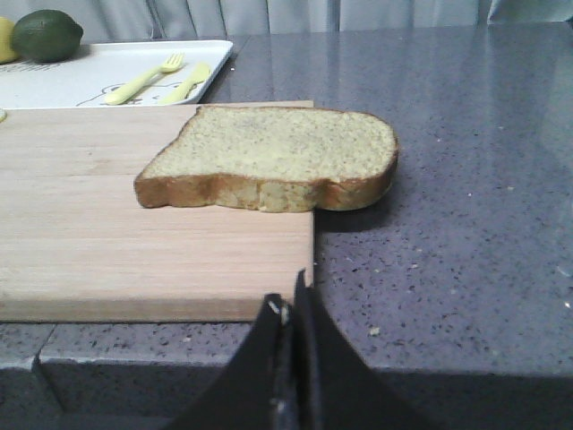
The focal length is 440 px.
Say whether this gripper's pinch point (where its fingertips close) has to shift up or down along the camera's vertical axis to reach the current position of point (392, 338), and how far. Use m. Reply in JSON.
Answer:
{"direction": "down", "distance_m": 0.023}

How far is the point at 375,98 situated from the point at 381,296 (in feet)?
0.898

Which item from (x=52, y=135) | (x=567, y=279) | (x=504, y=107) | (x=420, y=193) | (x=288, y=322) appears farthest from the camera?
(x=504, y=107)

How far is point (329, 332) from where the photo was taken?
90 millimetres

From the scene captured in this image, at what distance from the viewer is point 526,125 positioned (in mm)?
355

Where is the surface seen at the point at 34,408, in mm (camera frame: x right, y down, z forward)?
(-107, 88, 191)

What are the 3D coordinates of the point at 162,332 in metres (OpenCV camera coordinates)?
(-0.052, 0.055, 0.190)

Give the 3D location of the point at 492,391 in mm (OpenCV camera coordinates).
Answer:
(80, 72, 170)

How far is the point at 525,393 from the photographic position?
0.169 metres

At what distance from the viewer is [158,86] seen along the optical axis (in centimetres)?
48.3

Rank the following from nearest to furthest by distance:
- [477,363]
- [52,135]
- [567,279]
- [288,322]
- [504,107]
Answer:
1. [288,322]
2. [477,363]
3. [567,279]
4. [52,135]
5. [504,107]

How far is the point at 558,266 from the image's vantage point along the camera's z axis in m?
0.215

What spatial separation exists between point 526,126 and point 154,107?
310mm

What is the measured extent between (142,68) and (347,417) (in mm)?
562

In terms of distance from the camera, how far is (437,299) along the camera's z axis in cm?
20.0

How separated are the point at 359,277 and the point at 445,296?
4.0cm

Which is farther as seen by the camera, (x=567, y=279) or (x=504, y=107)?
(x=504, y=107)

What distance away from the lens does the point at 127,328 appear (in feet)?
0.632

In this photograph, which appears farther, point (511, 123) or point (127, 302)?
point (511, 123)

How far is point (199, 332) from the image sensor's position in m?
0.189

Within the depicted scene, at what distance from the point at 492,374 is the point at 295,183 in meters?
0.122

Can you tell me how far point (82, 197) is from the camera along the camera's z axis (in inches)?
10.36

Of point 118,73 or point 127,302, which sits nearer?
point 127,302

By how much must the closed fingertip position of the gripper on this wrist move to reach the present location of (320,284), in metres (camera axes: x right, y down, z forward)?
(0.015, 0.007, 0.096)

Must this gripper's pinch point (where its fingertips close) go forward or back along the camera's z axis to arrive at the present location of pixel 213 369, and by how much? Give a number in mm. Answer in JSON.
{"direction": "forward", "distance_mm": 59}

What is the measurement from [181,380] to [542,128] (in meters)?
0.324

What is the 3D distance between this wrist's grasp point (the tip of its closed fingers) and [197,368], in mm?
78
